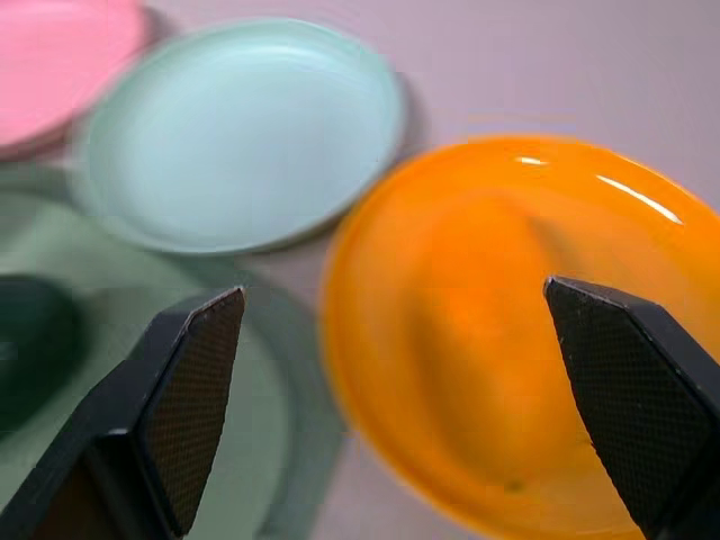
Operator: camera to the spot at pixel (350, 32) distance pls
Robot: 13.2 in
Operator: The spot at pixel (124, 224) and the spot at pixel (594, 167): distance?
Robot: 10.1 in
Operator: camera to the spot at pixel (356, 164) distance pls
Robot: 10.0 in
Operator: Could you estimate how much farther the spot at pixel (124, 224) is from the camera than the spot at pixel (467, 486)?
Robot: 2.9 in
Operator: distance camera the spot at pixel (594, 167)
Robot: 9.3 in
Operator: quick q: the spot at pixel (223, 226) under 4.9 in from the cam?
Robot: No
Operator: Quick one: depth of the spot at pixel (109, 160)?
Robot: 10.5 in
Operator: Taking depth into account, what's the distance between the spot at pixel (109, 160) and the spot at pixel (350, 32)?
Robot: 7.7 in
